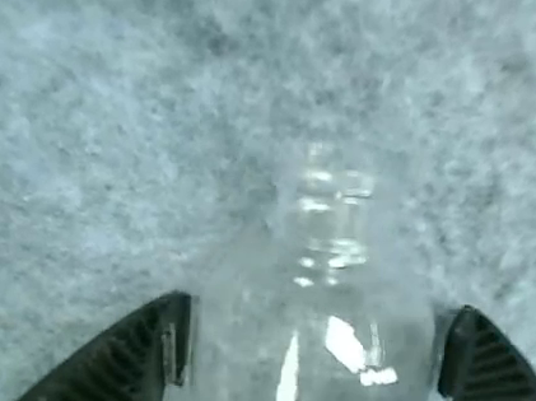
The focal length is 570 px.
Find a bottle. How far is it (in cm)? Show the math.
Location: (315, 323)
Opposite edges: (194, 321), (433, 339)
Span in the image = sqrt((433 - 194)^2 + (339 - 321)^2) = 240 px
Real span: about 4.8 cm
Depth = focal length * real span / span in the image = 570 * 4.8 / 240 = 11.4 cm
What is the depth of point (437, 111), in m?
0.108
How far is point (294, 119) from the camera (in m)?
0.108
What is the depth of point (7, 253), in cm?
11.5
